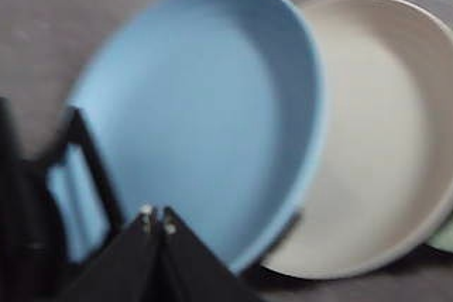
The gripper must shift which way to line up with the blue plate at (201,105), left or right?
right
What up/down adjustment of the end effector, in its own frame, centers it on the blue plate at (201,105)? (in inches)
down by 2.8
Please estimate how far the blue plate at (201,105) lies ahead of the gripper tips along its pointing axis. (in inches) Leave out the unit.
10.1
